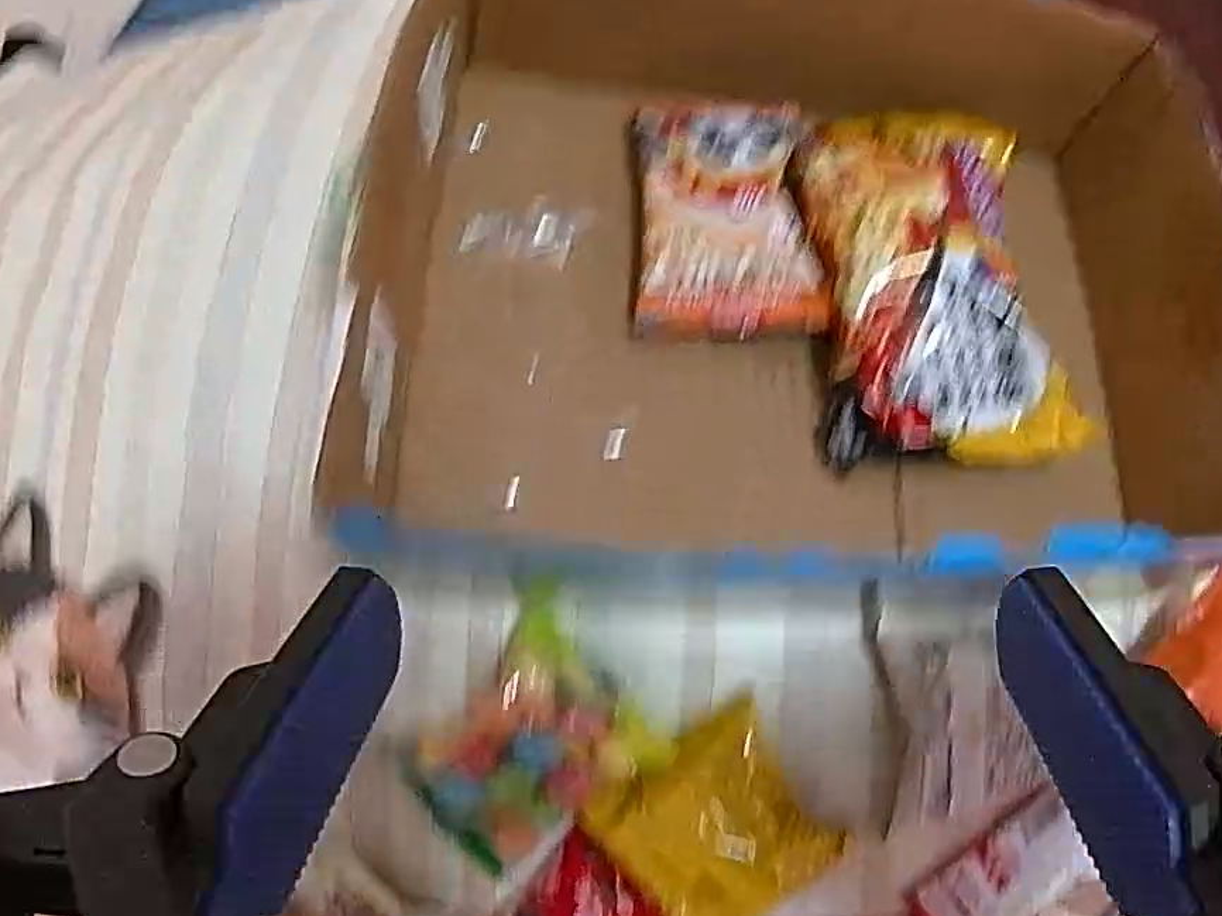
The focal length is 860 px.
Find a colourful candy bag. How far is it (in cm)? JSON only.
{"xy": [521, 762], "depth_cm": 27.9}
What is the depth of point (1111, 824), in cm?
7.5
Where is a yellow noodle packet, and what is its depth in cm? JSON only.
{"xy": [930, 297], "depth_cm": 33.3}
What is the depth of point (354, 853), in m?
0.26
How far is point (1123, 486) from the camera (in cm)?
35.7
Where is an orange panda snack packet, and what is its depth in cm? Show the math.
Location: (718, 240)
Opposite edges: (638, 221), (799, 221)
Size in the image = 799 - 638 = 161 px
Real size: about 6.6 cm
Distance = focal length * real size / size in the image = 860 * 6.6 / 161 = 35.3 cm
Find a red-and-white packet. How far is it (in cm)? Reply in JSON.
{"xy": [987, 875], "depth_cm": 28.7}
